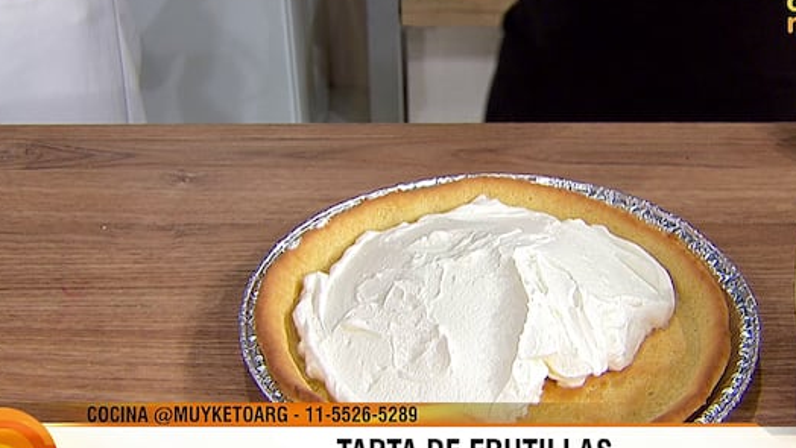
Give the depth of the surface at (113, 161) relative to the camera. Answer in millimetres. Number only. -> 928
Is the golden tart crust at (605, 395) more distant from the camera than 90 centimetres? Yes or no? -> No
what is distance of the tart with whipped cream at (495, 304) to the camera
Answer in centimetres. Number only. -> 72.9
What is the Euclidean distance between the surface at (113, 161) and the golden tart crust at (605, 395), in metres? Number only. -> 0.362
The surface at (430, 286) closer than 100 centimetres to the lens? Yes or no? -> Yes
